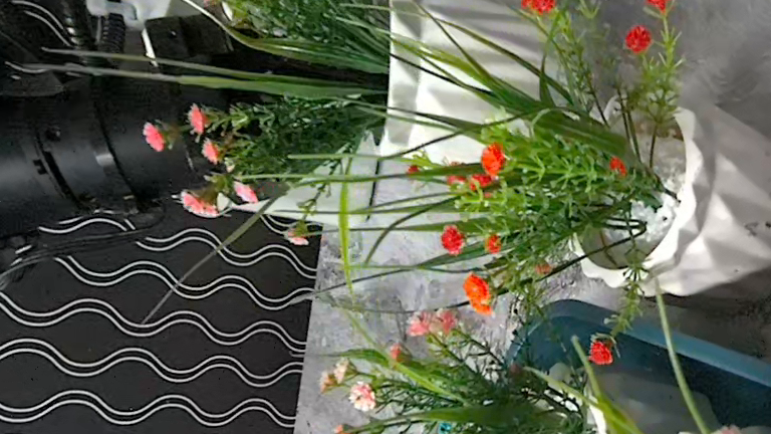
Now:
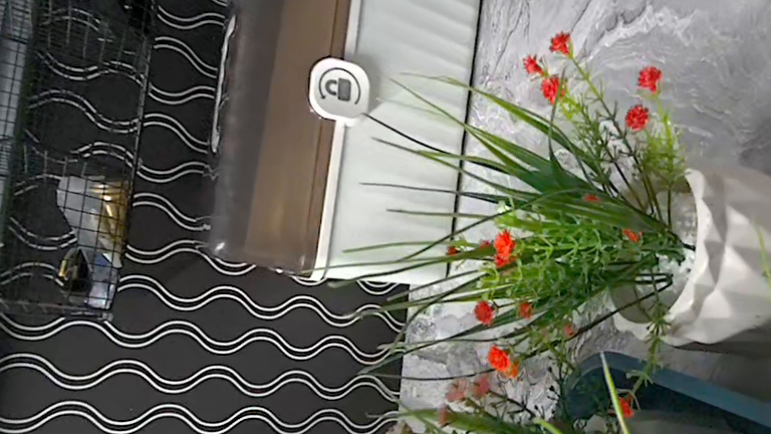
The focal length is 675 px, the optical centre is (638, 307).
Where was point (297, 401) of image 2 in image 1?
[186, 344]
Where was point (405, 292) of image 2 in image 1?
[317, 233]
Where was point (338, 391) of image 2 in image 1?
[234, 336]
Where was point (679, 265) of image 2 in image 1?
[654, 212]
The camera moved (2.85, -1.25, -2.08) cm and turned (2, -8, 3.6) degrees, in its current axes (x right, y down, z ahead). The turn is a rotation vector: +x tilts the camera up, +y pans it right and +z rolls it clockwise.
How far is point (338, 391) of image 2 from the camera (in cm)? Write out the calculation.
In image 1: (234, 336)
Lens distortion: small
Corrected for the turn = (234, 336) rotated by (-2, 8, -3.6) degrees = (355, 378)
Disparity in x = 355 − 338 = 17 px
Pixels from centre = 355 − 638 = -283 px
Depth = (focal length × move right − pixels from centre × move ahead) ÷ disparity = (675 × 2.85 − (-283) × (-2.08)) ÷ 17 = (1923.75 − 588.64) ÷ 17 = 1335.11 ÷ 17 = 78.5 cm
